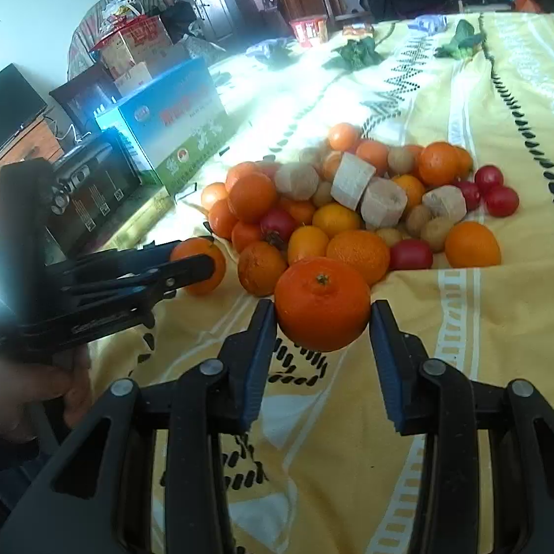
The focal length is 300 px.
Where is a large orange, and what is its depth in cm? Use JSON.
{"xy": [321, 297], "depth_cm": 11.1}
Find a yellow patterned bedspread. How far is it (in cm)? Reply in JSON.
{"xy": [535, 312], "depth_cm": 14.8}
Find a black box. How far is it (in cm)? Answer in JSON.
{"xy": [94, 177], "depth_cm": 29.4}
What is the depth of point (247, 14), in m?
2.372
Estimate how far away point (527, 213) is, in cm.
19.1
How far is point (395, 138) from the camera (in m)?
0.319
